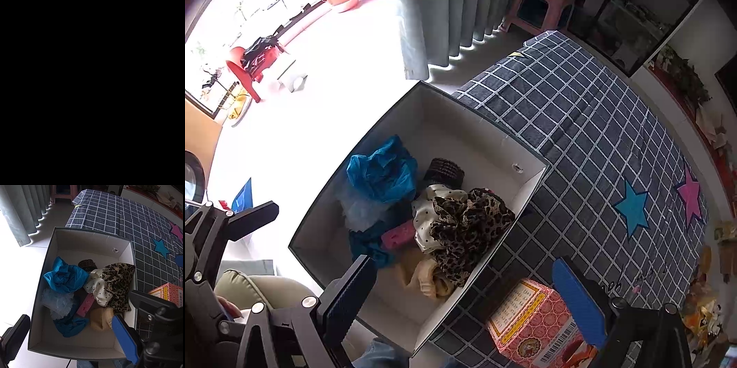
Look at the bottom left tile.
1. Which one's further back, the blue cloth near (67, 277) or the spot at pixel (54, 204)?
spot at pixel (54, 204)
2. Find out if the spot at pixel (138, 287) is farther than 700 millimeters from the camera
nope
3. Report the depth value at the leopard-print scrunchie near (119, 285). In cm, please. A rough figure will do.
24
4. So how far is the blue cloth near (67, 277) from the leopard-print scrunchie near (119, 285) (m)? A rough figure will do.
0.12
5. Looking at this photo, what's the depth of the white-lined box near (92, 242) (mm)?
319
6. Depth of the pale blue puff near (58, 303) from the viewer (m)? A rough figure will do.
0.23
